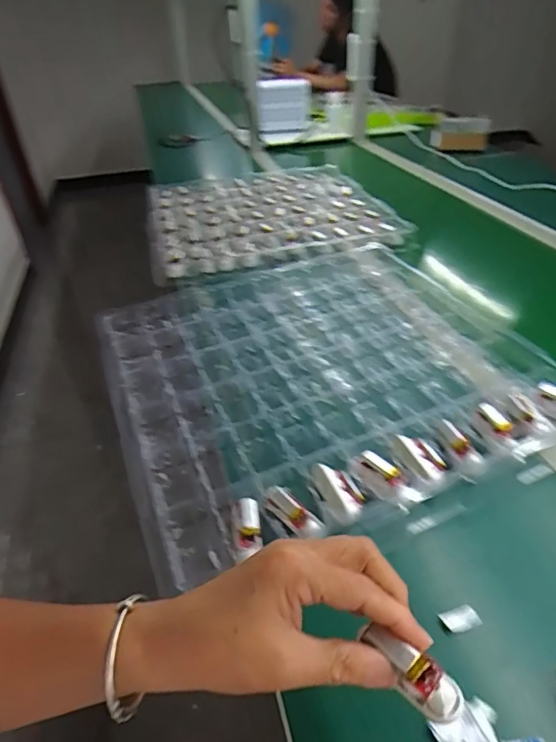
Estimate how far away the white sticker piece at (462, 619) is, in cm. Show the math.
Edge pixels: (443, 626), (477, 613)
Real size ≈ 2.7 cm
Size in the image = √((477 - 443)² + (626 - 613)²) = 36 px
Focal length ≈ 470 px
Depth = focal length × real size / size in the image = 470 × 2.7 / 36 = 35.2 cm
